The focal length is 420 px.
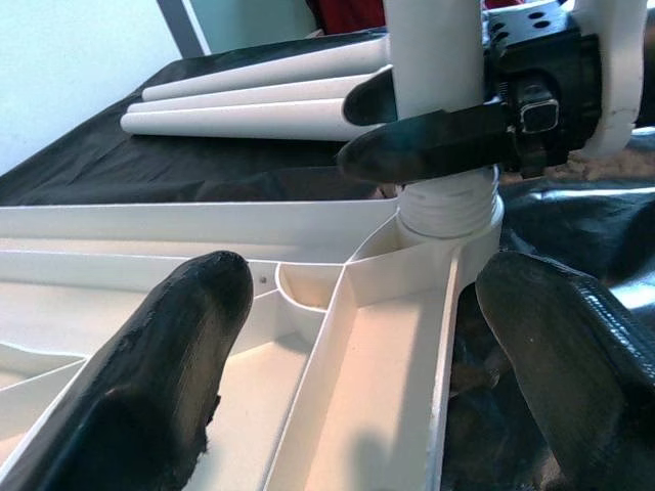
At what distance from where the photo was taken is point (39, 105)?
1.774ft

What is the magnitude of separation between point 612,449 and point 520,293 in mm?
31

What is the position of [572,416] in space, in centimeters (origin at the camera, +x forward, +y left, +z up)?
(6.9, -4.0, -2.9)

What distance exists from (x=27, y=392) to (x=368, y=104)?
0.726 ft

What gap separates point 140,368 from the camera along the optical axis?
60mm

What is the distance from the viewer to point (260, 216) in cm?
25.7

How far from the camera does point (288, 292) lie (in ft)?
0.692

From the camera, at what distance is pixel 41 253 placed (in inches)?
10.85

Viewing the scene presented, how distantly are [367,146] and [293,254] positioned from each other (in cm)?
10.1

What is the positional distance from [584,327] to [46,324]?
0.285 meters

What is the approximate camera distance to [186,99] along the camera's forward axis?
1.487 ft

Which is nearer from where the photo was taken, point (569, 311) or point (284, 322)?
point (569, 311)

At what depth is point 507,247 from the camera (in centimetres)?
22.3

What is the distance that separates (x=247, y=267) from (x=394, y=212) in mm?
138

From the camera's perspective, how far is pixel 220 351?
81 mm

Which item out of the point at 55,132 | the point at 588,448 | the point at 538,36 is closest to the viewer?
the point at 588,448

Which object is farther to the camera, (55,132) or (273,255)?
(55,132)

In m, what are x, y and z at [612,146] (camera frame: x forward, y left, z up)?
(0.151, -0.102, 0.035)

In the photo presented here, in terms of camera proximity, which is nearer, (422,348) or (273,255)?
(422,348)

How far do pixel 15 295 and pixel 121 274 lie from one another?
0.310 ft

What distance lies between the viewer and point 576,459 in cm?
6.8

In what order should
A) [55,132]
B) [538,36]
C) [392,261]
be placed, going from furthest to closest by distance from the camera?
[55,132] > [392,261] > [538,36]

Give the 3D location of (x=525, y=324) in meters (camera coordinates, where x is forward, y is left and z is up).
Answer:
(0.082, -0.038, -0.016)
